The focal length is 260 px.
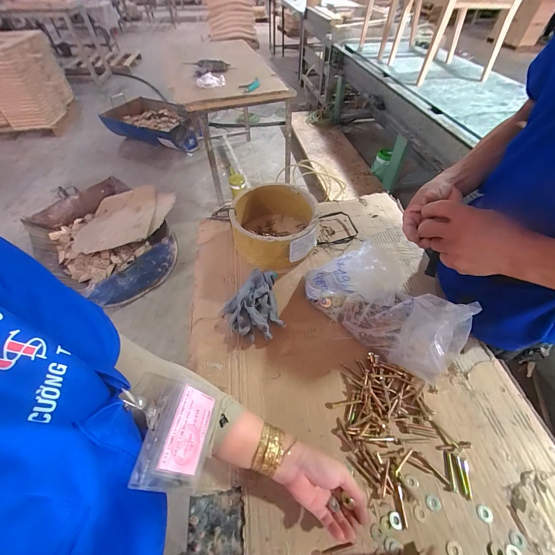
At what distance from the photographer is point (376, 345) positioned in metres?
0.515

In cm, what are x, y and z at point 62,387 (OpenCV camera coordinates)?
(-15.4, 7.9, 18.5)

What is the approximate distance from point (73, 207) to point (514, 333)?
2.514m

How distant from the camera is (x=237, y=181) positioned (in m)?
1.925

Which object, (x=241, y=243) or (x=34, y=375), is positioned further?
(x=241, y=243)

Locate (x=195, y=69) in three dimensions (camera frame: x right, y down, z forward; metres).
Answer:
(-0.552, -1.403, 1.740)

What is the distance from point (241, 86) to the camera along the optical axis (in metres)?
1.494

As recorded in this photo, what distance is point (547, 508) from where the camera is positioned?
0.378 meters

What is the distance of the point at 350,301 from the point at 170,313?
4.075 ft

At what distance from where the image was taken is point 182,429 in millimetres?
271

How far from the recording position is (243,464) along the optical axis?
0.318 meters

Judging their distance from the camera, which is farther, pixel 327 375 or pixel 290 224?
pixel 290 224

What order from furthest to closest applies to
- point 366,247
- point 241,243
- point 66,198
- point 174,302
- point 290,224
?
1. point 66,198
2. point 174,302
3. point 290,224
4. point 241,243
5. point 366,247

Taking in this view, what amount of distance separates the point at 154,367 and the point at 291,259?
0.403 m

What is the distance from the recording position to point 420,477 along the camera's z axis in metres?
0.400

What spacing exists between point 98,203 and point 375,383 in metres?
2.248

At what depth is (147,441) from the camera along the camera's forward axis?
0.238m

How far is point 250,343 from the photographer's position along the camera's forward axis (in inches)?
20.90

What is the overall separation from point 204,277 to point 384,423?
498mm

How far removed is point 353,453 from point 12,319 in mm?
461

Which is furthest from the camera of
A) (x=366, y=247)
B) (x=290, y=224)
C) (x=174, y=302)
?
(x=174, y=302)

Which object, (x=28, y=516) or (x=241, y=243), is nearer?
(x=28, y=516)

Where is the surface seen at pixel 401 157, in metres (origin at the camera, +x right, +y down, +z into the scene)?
(1.039, -1.000, 2.160)
